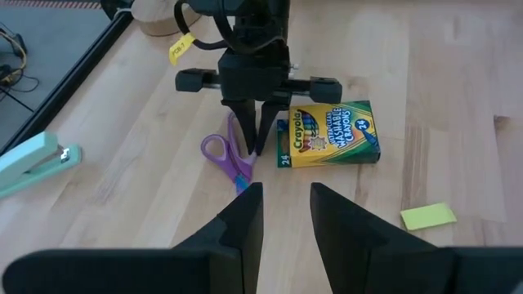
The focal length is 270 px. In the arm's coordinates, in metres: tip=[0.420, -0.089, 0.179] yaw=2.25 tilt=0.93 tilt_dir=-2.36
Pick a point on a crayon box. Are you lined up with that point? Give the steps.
Crayon box: pixel (328, 135)
Going straight down, the gripper lands at: (299, 267)
Error right in the image ~ 0.043 m
Error up in the image ~ 0.133 m
Image right, in the arm's axes = (cos(yaw), sin(yaw)) = (cos(2.25), sin(2.25)) = (-0.628, 0.778)
Image up, in the arm's axes = (-sin(yaw), cos(yaw)) = (-0.778, -0.628)
Move = error right * image right + error up * image up = 0.043 * (-0.628, 0.778) + 0.133 * (-0.778, -0.628) = (-0.130, -0.050) m
New position = tip + move = (0.420, -0.089) + (-0.130, -0.050) = (0.290, -0.139) m
Distance to move = sqrt((-0.130)**2 + (-0.050)**2) = 0.139 m
Lined up (within 0.02 m)? 0.139 >= 0.02, so no
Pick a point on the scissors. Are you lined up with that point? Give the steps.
Scissors: pixel (225, 155)
Going straight down, the gripper lands at: (299, 267)
Error right in the image ~ -0.084 m
Error up in the image ~ 0.132 m
Image right, in the arm's axes = (cos(yaw), sin(yaw)) = (cos(2.25), sin(2.25)) = (-0.628, 0.778)
Image up, in the arm's axes = (-sin(yaw), cos(yaw)) = (-0.778, -0.628)
Move = error right * image right + error up * image up = -0.084 * (-0.628, 0.778) + 0.132 * (-0.778, -0.628) = (-0.050, -0.148) m
New position = tip + move = (0.420, -0.089) + (-0.050, -0.148) = (0.370, -0.237) m
Distance to move = sqrt((-0.050)**2 + (-0.148)**2) = 0.156 m
Lined up (within 0.02 m)? 0.156 >= 0.02, so no
